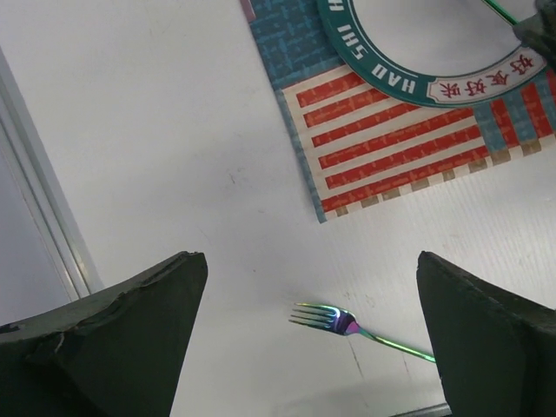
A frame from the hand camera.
I wonder if the point at (x=353, y=28) is further away from the camera than the point at (x=97, y=399). Yes.
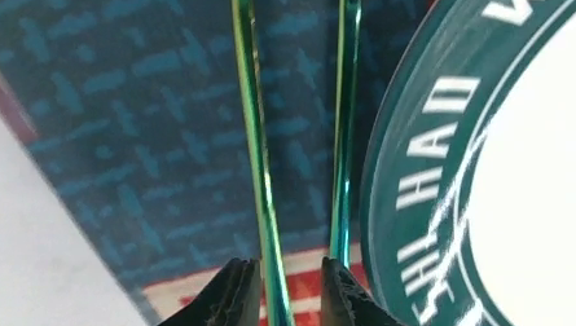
I wonder if the point at (x=359, y=26) is further away from the camera than the point at (x=277, y=274). No.
